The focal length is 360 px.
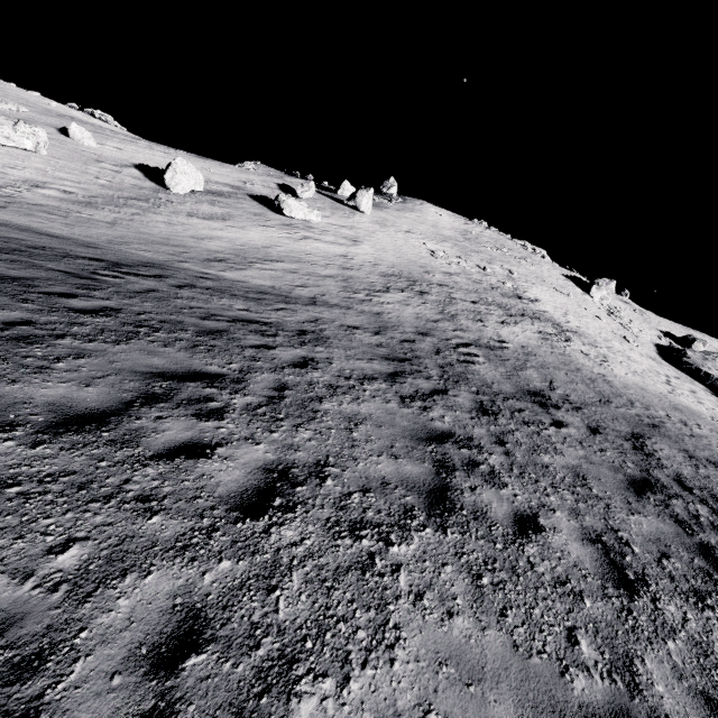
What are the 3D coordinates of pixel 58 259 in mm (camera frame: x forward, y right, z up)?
(9812, -8203, 2714)

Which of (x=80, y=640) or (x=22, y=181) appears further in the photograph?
(x=22, y=181)

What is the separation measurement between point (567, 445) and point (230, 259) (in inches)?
581

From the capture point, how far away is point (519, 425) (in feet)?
25.5

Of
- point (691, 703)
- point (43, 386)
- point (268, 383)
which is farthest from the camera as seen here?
point (268, 383)

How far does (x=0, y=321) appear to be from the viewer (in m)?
5.46

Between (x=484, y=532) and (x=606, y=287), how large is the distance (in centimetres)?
5468

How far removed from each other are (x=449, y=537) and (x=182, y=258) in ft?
48.0

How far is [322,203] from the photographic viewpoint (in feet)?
115

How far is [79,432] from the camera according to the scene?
3.69 m

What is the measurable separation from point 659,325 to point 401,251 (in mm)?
46758

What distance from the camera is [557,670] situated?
2775 millimetres

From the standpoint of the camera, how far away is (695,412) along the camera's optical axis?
15.3 meters

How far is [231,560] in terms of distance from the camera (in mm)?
2830

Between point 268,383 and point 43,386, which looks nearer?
point 43,386

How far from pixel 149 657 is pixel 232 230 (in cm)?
2202

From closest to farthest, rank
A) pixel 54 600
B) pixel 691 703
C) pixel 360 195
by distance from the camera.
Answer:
pixel 54 600, pixel 691 703, pixel 360 195

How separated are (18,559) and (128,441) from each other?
148 centimetres

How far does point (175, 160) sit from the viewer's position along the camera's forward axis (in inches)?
914

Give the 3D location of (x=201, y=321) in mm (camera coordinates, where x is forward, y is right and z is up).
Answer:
(8266, -3629, 865)

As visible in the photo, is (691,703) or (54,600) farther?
(691,703)

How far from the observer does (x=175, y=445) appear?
12.9 feet

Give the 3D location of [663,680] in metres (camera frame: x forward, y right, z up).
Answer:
(2.96, 2.52, -2.65)
